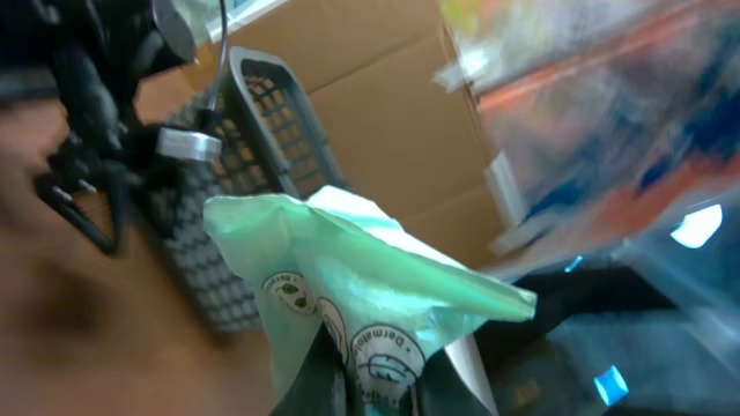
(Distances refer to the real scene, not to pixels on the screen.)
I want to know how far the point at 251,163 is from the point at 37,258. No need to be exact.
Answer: 270 millimeters
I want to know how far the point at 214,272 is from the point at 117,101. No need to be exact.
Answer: 299 millimeters
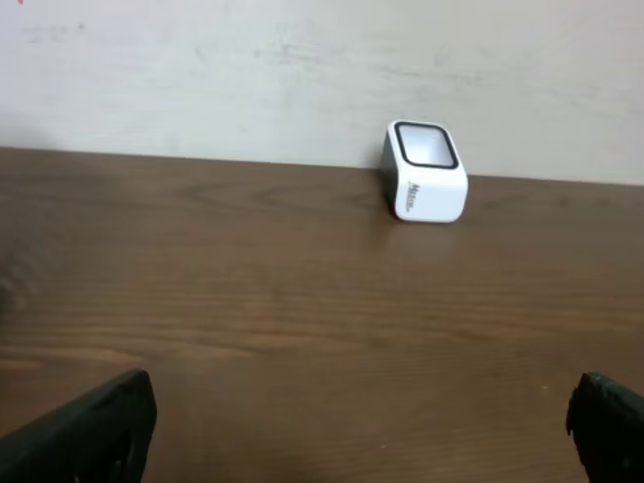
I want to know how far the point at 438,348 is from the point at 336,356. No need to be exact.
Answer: 85 millimeters
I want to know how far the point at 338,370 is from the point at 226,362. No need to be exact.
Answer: 80 millimeters
